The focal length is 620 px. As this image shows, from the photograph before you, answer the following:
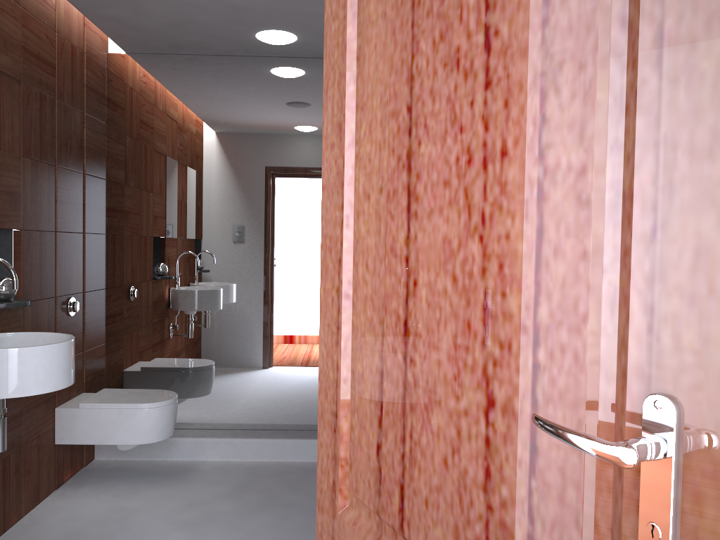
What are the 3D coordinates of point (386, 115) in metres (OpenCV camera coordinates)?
(0.03, -0.20, 0.80)

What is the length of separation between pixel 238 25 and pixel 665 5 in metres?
3.00

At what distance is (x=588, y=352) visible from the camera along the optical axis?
1.65 feet

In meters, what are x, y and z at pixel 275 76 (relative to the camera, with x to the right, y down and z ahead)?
(-0.49, -1.13, 3.62)

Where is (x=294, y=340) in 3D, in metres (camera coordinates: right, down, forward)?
(-0.39, 0.42, 3.68)

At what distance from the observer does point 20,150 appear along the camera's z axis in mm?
2687

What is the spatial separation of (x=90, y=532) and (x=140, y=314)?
1336mm

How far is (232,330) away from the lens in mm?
3671

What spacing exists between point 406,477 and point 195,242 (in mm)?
3088

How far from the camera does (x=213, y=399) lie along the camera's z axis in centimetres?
368

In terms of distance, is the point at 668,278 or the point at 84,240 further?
the point at 84,240

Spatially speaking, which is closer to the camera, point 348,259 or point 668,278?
point 668,278

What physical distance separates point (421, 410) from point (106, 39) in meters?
3.56

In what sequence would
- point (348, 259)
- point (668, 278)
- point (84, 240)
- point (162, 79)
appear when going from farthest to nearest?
1. point (162, 79)
2. point (84, 240)
3. point (348, 259)
4. point (668, 278)

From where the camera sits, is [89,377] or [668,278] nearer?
[668,278]

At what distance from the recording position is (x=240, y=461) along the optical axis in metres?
3.52

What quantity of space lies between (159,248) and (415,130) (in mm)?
3152

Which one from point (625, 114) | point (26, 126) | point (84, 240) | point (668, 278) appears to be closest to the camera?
point (668, 278)

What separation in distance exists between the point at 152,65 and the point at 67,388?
6.10 feet

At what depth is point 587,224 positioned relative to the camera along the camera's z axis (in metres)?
0.50

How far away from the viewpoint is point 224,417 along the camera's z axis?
12.1ft

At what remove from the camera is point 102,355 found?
3601 mm

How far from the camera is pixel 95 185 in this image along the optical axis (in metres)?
3.47
